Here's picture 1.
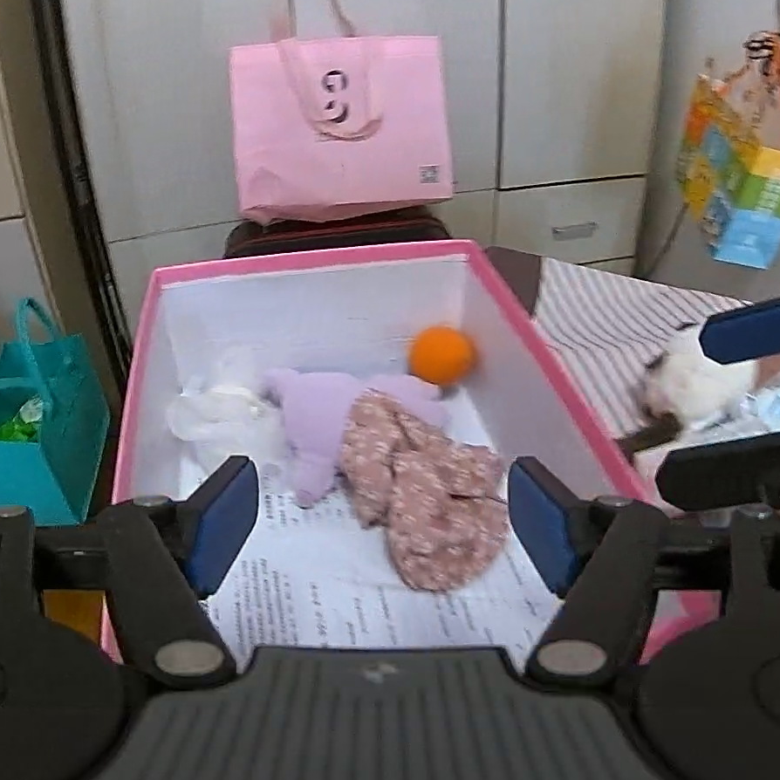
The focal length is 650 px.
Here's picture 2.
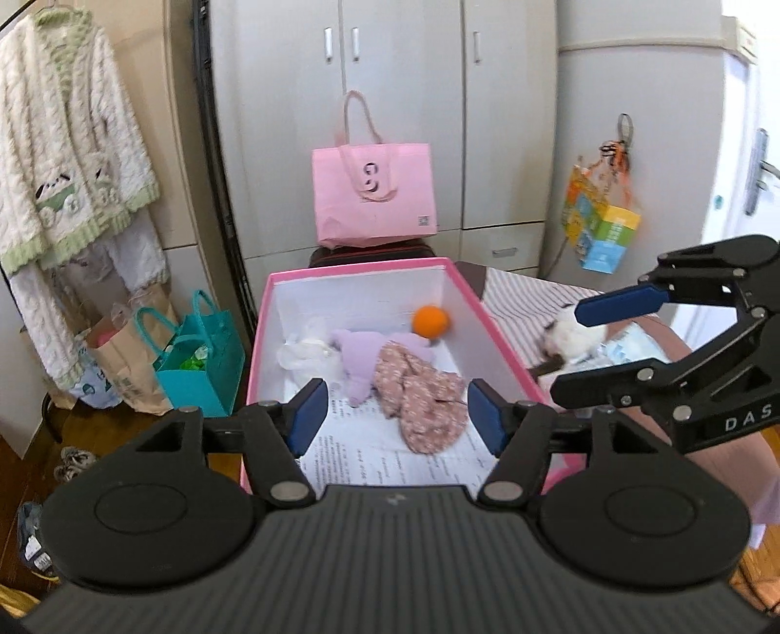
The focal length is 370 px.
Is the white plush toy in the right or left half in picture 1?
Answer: Right.
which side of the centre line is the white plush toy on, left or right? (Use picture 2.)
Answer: Right.
